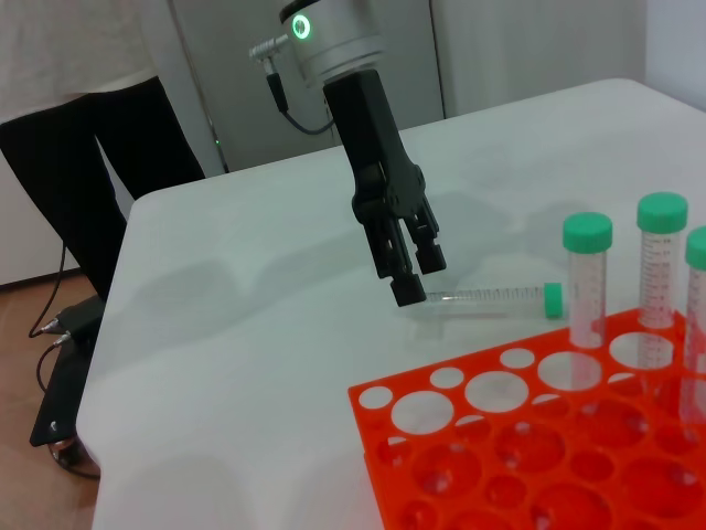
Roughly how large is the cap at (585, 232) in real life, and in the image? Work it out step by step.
Actual span ≈ 1.9 cm
Endpoints: (564, 232), (612, 232)
Span in the image = 612 - 564 = 48 px
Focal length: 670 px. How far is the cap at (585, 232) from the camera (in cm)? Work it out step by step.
Depth = focal length * actual span / span in the image = 670 * 1.9 / 48 = 26.5 cm
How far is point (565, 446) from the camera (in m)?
0.265
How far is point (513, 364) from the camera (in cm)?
30.2
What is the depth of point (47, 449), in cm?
162.0
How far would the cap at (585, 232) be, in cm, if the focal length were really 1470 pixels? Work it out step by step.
Depth = focal length * actual span / span in the image = 1470 * 1.9 / 48 = 58.2 cm
